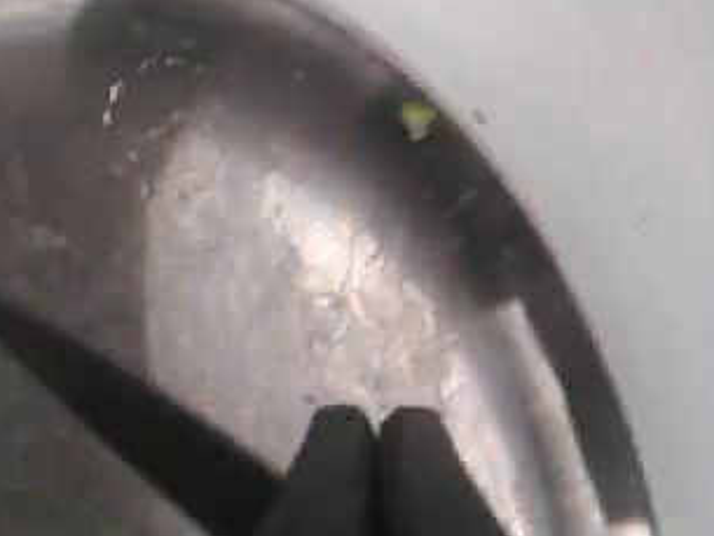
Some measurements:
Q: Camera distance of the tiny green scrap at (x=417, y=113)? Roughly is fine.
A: 23 centimeters.
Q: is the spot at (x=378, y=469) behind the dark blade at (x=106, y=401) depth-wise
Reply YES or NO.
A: NO.
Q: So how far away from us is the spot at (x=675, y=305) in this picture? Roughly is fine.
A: 33 centimeters.
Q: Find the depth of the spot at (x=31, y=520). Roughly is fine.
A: 16 centimeters.
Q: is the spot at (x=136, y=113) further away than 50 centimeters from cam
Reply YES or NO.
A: NO.
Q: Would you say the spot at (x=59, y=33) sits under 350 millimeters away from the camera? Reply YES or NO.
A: YES.
